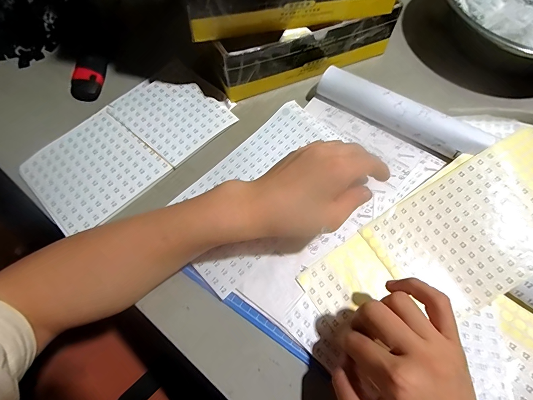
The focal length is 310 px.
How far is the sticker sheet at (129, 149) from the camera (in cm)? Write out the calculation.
Edges: (42, 206), (202, 92)
Real span ≈ 24.2 cm
Apparent span = √((202 − 42)² + (206 − 92)²) = 196 px
Depth = focal length × real span / apparent span = 310 × 24.2 / 196 = 38.3 cm
